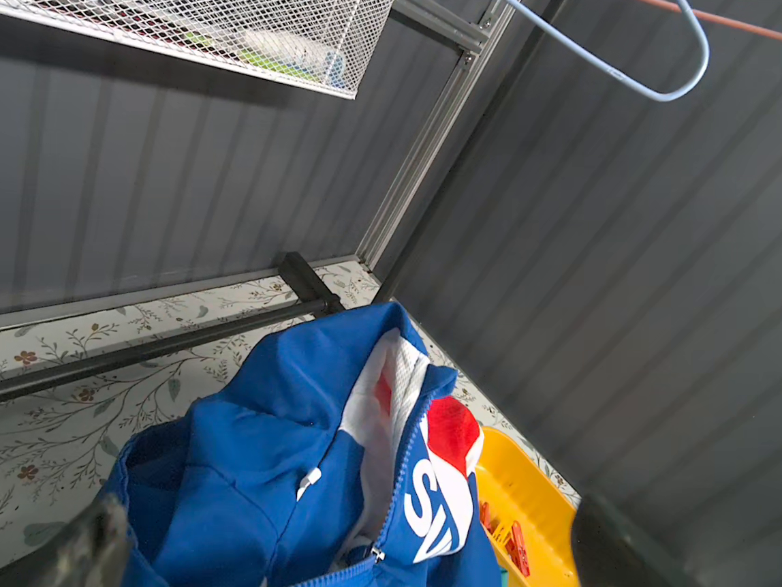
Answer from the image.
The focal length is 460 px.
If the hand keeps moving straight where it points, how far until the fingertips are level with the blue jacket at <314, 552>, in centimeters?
Close to 10.1 centimeters.
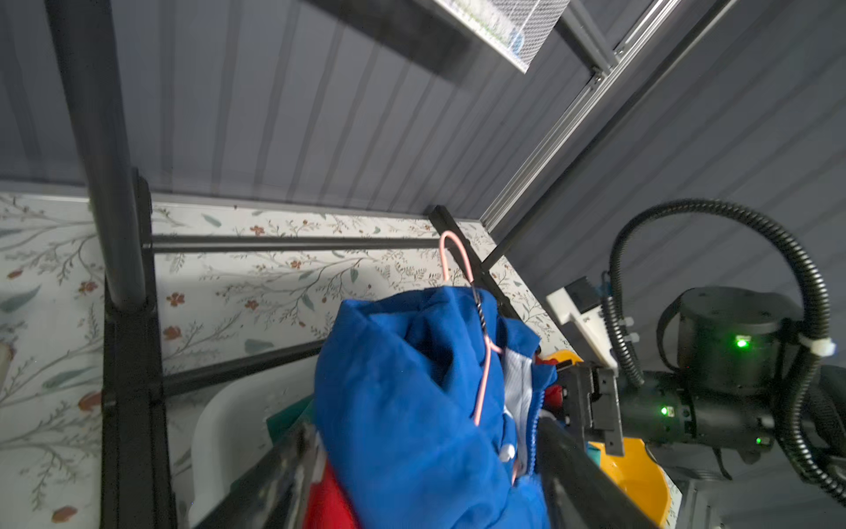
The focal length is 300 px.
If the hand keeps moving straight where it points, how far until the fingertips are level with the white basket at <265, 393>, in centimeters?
Close to 10.3 centimeters.
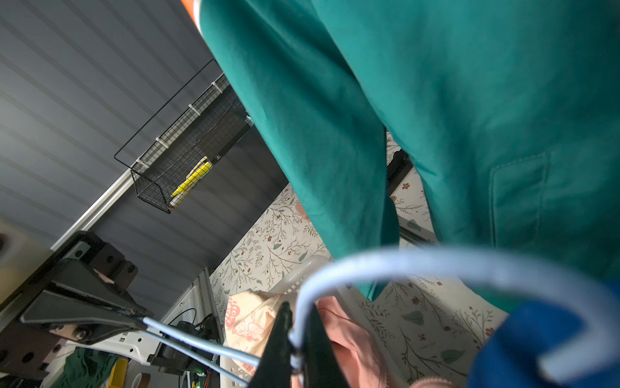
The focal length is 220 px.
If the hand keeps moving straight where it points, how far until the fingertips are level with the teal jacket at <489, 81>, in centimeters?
Close to 4.4 centimeters.
